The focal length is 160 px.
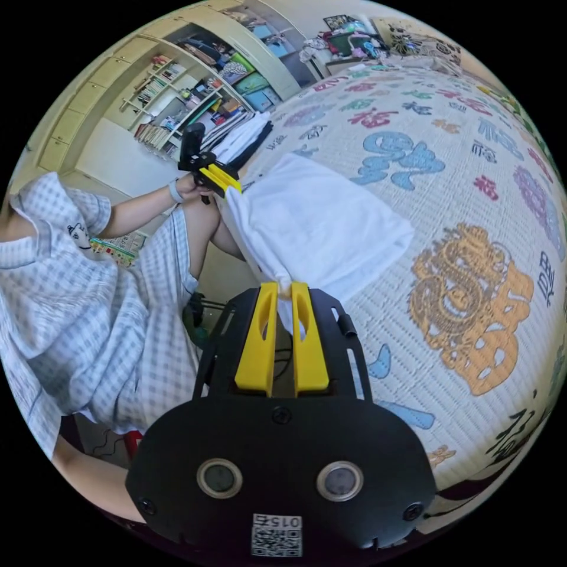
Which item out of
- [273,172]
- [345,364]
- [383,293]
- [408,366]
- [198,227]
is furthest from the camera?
[198,227]

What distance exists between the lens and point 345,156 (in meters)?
0.209

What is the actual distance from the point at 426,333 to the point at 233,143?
0.588 m

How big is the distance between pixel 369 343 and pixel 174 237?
439 millimetres

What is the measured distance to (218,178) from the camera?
9.96 inches

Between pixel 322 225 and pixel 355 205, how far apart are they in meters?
0.050

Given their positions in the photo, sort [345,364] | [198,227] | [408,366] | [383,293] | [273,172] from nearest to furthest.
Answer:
[345,364] < [408,366] < [383,293] < [273,172] < [198,227]

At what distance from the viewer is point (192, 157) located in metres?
0.250

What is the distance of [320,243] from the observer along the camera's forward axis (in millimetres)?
178

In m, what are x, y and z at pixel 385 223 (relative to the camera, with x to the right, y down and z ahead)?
(0.113, -0.070, 0.155)

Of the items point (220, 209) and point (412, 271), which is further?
point (220, 209)

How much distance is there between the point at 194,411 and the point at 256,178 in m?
0.408

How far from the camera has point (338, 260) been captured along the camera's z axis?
0.168 meters

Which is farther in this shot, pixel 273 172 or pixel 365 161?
pixel 273 172

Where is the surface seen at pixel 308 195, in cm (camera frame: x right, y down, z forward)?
(3.6, -13.0, 21.3)

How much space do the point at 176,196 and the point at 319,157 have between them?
327mm

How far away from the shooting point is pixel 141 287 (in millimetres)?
262

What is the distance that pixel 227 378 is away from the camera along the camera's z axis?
59 millimetres

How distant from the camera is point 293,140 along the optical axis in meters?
0.301

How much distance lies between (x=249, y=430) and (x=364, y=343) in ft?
0.433

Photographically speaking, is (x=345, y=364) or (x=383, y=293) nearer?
(x=345, y=364)

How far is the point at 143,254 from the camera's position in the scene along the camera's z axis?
31.0 centimetres

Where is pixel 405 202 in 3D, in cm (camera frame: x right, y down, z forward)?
(14.3, -9.9, 14.8)
